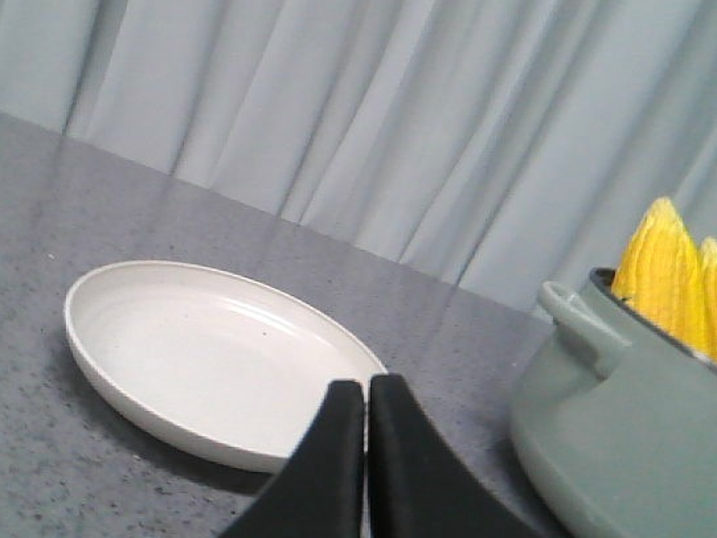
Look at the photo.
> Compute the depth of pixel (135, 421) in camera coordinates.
30.1 centimeters
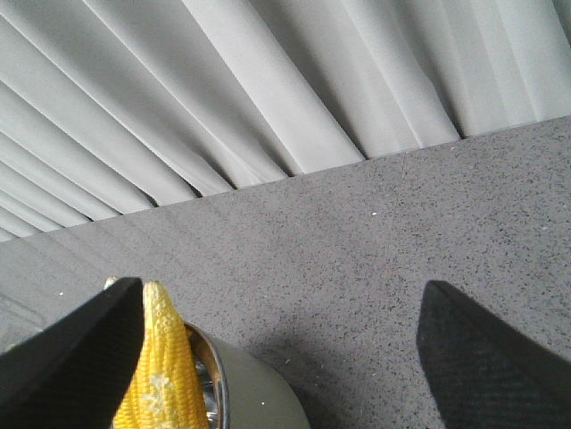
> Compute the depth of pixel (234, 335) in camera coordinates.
53.7 centimeters
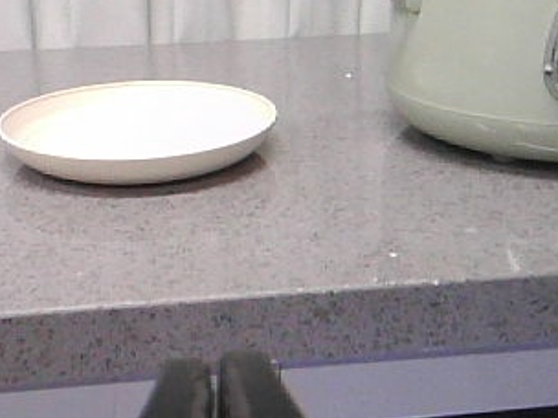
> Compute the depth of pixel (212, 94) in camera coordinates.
71.1 centimeters
